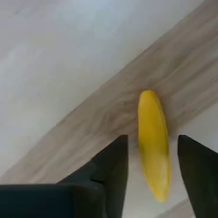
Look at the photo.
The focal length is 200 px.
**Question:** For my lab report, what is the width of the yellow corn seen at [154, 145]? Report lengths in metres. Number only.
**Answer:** 0.016

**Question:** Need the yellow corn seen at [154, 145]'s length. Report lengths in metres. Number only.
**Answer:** 0.063

